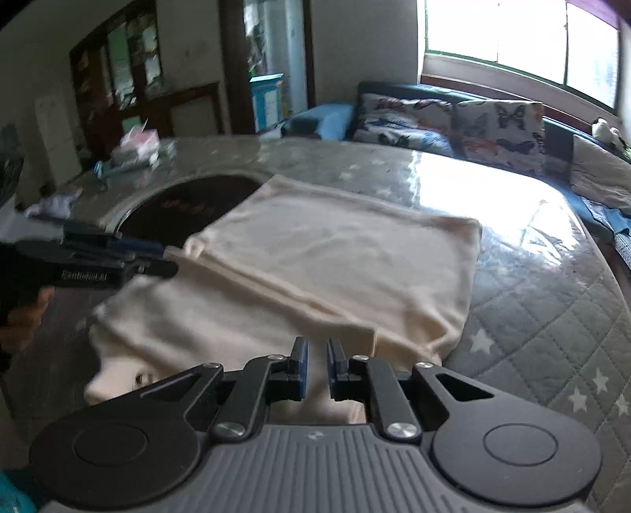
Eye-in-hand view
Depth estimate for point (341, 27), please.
From where the picture was taken, point (341, 27) is about 155.4 centimeters away.
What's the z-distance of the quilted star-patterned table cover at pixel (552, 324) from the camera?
The scene depth at the quilted star-patterned table cover at pixel (552, 324) is 20.1 centimeters.
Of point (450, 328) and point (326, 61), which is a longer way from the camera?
Of point (450, 328) and point (326, 61), the one farther from the camera is point (326, 61).
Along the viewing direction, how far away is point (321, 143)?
The camera is separated from point (321, 143) by 58.1 centimeters.
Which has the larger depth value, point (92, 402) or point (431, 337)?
Checking point (92, 402) against point (431, 337), the farther from the camera turns out to be point (431, 337).
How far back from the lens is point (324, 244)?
The estimated depth of point (324, 244) from the camera is 28.9 centimeters.
